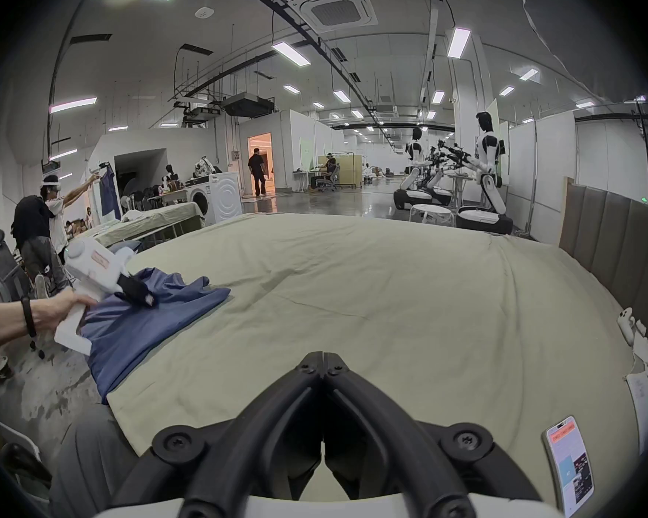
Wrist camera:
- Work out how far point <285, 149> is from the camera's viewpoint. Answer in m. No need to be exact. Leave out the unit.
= 6.9
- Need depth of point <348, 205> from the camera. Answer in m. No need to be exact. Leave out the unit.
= 4.6
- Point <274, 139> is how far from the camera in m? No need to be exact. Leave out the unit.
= 6.8
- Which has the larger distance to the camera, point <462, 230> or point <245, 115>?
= point <245, 115>
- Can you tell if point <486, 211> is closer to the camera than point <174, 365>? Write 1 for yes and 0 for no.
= 0
